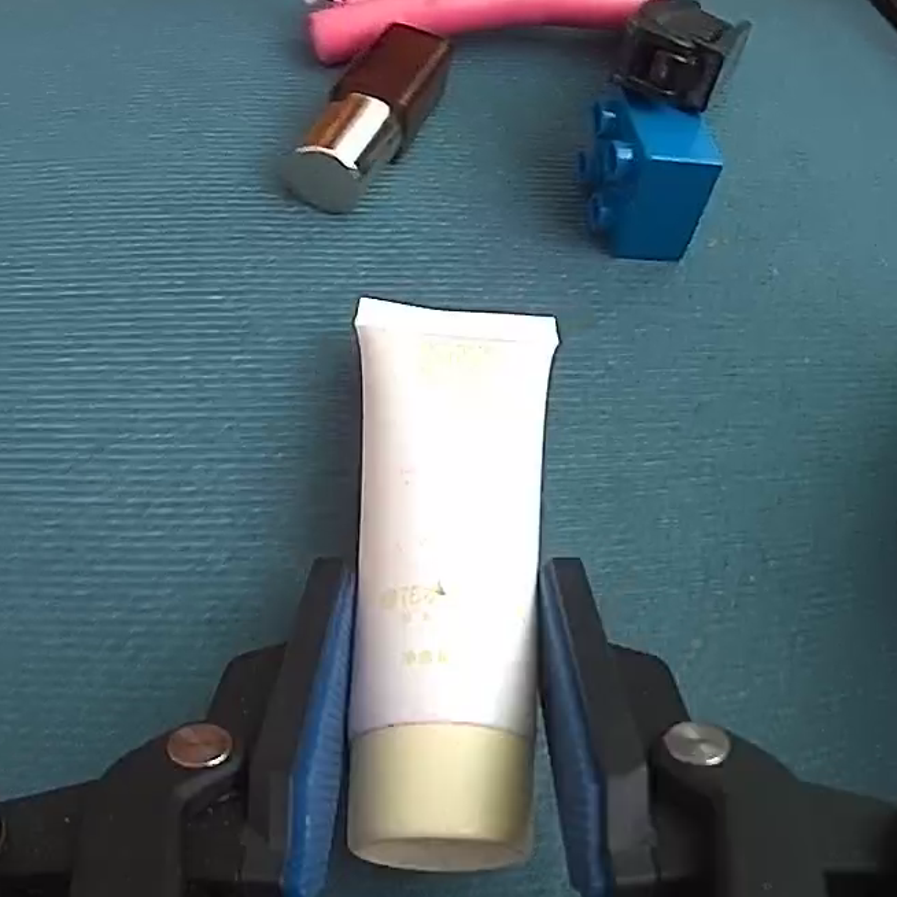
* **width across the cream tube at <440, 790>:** 2.3 centimeters.
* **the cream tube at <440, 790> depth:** 9.3 centimeters.
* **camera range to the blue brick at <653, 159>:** 17.3 centimeters.
